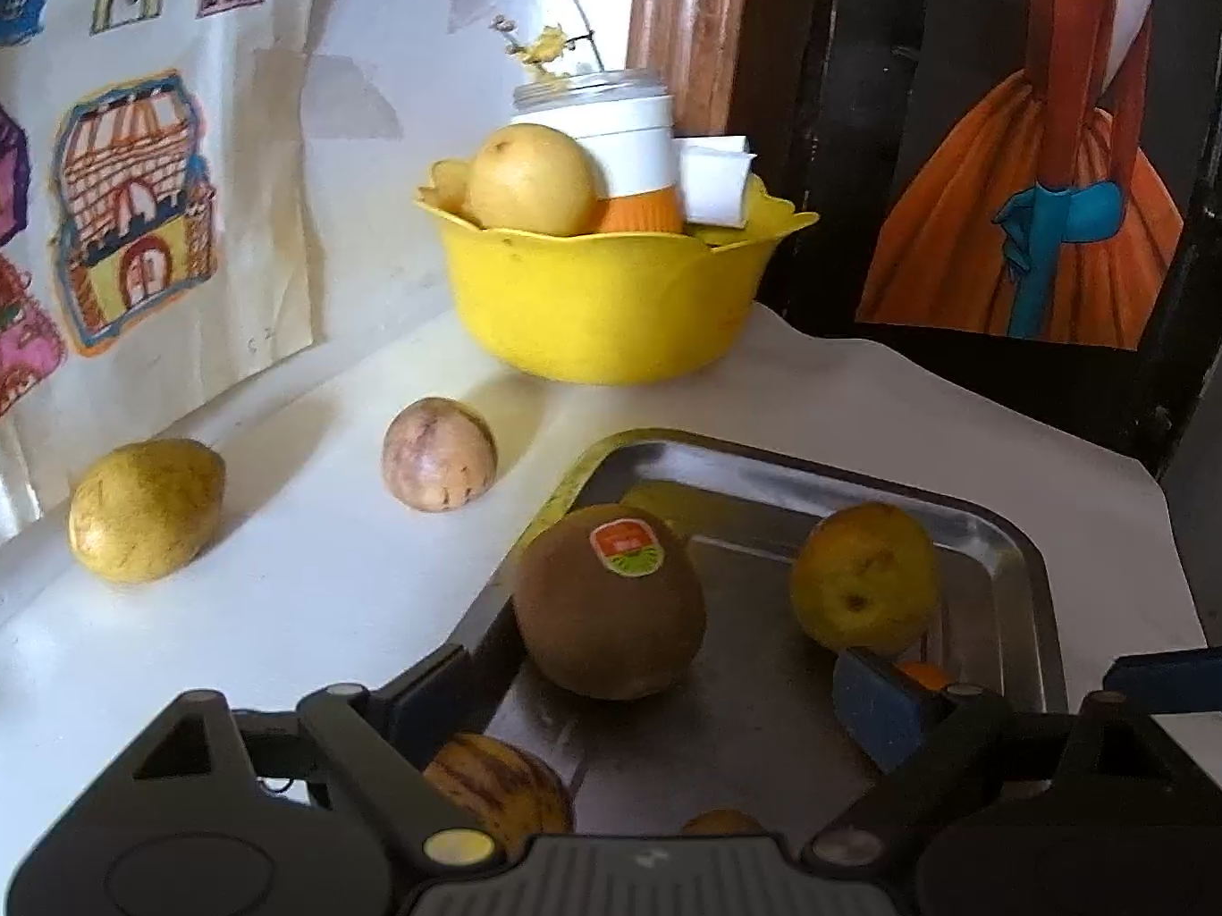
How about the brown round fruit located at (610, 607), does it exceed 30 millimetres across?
yes
